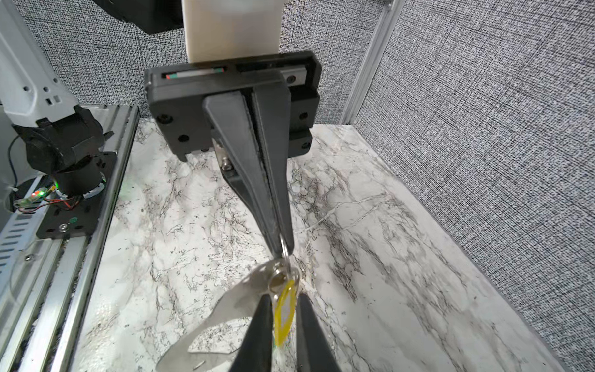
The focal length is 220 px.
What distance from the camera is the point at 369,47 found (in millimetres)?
754

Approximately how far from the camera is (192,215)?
419 millimetres

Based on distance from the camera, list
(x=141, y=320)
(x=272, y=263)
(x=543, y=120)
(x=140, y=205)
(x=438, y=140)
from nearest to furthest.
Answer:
(x=272, y=263), (x=141, y=320), (x=140, y=205), (x=543, y=120), (x=438, y=140)

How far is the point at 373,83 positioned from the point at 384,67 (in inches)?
2.40

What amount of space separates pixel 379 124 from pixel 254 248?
0.612 metres

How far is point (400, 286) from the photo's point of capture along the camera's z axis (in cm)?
42.9

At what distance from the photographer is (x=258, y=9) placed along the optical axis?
0.275ft

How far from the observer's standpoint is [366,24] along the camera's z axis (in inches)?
27.67

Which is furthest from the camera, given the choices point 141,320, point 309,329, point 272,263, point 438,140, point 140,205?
point 438,140

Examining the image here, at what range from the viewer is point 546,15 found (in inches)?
16.41

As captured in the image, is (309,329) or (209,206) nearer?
(309,329)

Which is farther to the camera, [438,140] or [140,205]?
[438,140]

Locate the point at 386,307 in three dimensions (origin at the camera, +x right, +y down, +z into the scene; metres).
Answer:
(0.152, 0.195, 0.394)

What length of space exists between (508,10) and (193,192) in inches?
28.75

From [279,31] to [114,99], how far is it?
2.314 feet

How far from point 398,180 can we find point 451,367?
42.7 centimetres

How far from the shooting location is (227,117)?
0.350ft

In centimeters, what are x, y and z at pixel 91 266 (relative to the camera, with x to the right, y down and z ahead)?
(-30.8, 11.3, 31.7)

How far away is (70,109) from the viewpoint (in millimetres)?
295

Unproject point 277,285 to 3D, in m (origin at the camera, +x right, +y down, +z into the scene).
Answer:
(-0.010, 0.045, 0.108)

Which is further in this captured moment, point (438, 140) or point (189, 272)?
point (438, 140)

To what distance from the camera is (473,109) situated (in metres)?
0.536
